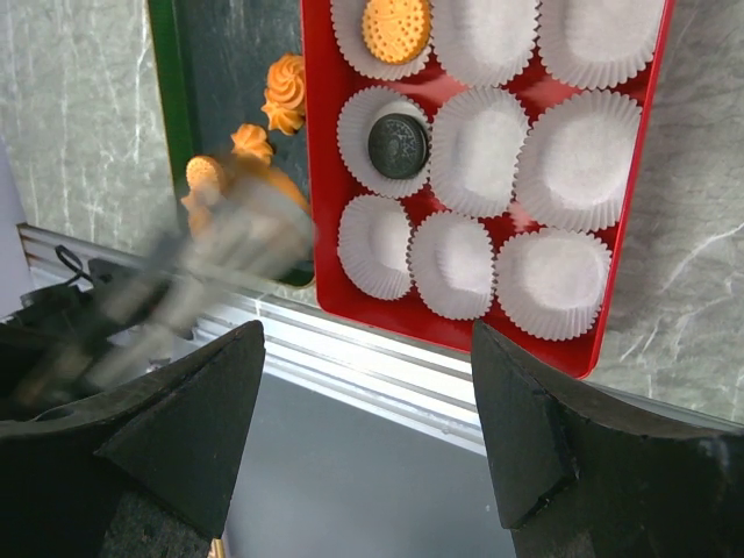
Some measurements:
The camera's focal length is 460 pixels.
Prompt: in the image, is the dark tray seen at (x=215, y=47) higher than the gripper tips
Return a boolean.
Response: true

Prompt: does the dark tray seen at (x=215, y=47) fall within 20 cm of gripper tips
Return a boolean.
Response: false

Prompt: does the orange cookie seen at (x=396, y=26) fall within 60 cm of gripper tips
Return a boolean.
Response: true

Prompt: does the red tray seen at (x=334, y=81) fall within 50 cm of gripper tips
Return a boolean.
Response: true

